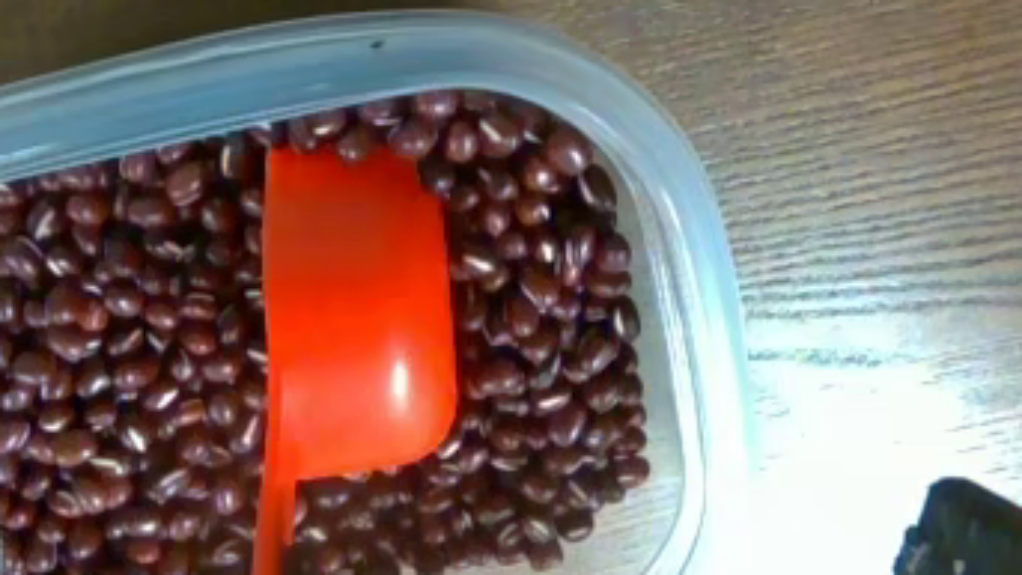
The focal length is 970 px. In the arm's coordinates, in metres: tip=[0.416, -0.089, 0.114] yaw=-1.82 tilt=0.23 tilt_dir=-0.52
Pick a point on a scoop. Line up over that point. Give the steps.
Scoop: at (359, 326)
Going straight down, the gripper lands at: (432, 315)
Gap right in the image ≈ -0.011 m
Gap up in the image ≈ 0.000 m
Image right, in the arm's axes = (cos(yaw), sin(yaw)) = (cos(-1.82), sin(-1.82)) = (-0.247, -0.969)
Image up, in the arm's axes = (-sin(yaw), cos(yaw)) = (0.969, -0.247)
Move = gap right × image right + gap up × image up = -0.011 × (-0.247, -0.969) + 0.000 × (0.969, -0.247) = (0.003, 0.011) m
New position = tip + move = (0.416, -0.089) + (0.003, 0.011) = (0.419, -0.078) m
Distance to move = √(0.003² + 0.011²) = 0.011 m
Lined up before moving (within 0.02 m)? 0.011 < 0.02, so yes
